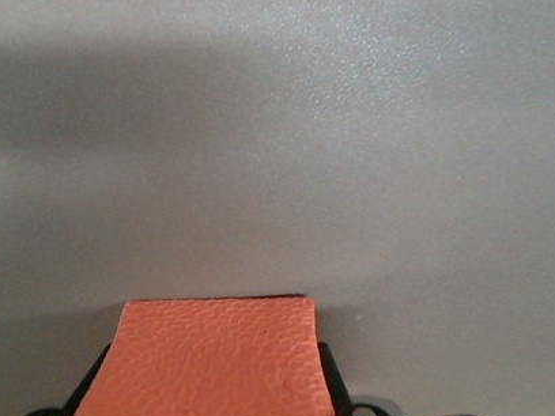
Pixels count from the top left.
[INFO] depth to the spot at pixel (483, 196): 171 millimetres.
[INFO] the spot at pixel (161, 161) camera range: 154 millimetres.
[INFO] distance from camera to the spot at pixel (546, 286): 183 millimetres.
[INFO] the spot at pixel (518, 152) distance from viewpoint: 169 millimetres.
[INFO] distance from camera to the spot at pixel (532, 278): 181 millimetres.
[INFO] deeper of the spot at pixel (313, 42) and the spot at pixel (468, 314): The spot at pixel (468, 314).
